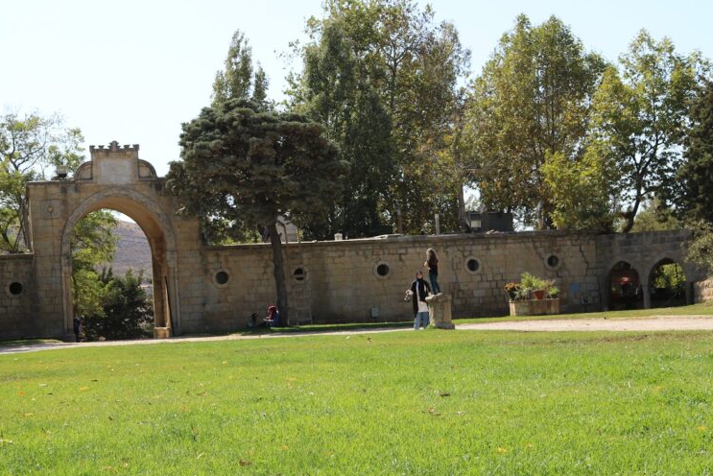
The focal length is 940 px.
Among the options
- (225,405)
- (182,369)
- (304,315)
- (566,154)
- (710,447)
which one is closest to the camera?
(710,447)

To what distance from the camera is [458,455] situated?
5359mm

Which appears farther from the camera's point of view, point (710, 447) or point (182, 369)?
point (182, 369)

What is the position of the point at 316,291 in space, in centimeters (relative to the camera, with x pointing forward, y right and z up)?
(3461, -148, -196)

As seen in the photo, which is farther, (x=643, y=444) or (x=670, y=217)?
(x=670, y=217)

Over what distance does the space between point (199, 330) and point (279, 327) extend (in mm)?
3353

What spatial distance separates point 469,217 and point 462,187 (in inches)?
235

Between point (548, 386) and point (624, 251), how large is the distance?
98.9ft

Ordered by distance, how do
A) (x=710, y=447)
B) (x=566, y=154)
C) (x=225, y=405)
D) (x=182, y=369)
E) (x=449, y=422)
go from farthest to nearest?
(x=566, y=154)
(x=182, y=369)
(x=225, y=405)
(x=449, y=422)
(x=710, y=447)

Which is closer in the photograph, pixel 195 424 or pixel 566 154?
pixel 195 424

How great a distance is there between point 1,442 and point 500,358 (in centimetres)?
636

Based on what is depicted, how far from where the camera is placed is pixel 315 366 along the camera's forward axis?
39.0 ft

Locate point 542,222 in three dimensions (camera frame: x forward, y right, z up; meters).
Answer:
(45.79, 9.01, 0.76)

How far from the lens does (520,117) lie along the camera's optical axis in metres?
45.9

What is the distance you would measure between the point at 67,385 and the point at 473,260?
2591cm

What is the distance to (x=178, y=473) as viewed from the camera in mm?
5214

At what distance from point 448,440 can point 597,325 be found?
47.9ft

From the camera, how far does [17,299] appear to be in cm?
3228

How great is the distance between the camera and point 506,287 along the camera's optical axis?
111 ft

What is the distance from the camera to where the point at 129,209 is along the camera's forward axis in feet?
116

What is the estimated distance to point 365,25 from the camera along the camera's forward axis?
4740 centimetres

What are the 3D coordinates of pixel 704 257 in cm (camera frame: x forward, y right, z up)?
(2958, 1089, -62)

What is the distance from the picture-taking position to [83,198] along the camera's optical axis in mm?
32831
